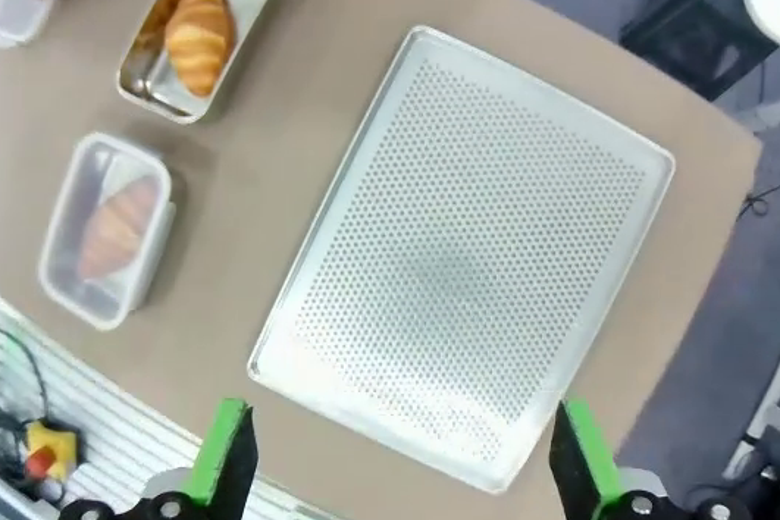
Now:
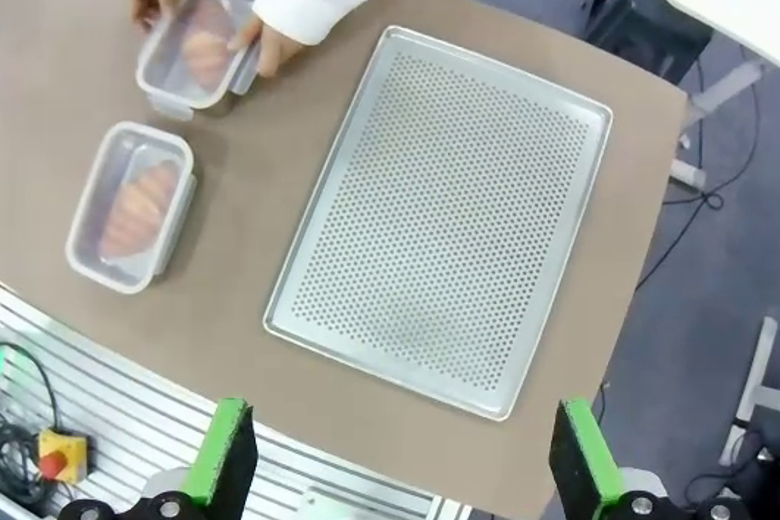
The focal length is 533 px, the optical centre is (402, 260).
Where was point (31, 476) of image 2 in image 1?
[23, 459]
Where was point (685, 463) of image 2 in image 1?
[688, 470]
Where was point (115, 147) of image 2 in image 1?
[88, 160]
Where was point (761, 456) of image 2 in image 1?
[765, 473]
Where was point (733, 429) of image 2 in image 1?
[741, 445]
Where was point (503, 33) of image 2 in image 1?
[555, 45]
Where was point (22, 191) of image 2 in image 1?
[1, 188]
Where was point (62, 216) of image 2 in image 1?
[40, 221]
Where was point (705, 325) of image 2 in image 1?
[731, 336]
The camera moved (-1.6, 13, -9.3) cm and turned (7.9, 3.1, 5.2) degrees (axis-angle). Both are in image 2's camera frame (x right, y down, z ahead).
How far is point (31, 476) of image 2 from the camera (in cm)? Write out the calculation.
Match in image 1: (23, 459)
Lens distortion: too large to triangulate
Estimated depth: about 72.8 cm
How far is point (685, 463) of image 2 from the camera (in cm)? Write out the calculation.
Match in image 1: (688, 470)
Lens distortion: too large to triangulate
Estimated depth: about 147.6 cm
